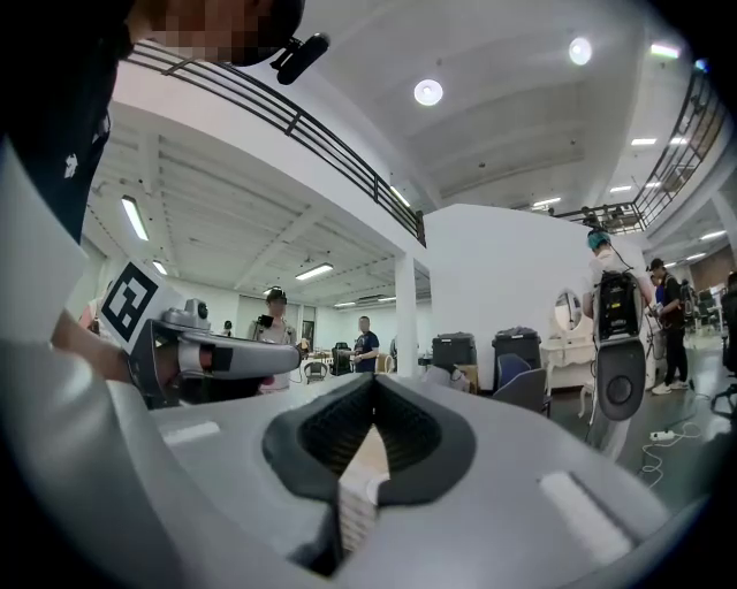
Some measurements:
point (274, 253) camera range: 2.6 metres
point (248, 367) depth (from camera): 0.1 metres
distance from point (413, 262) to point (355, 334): 4.5 metres
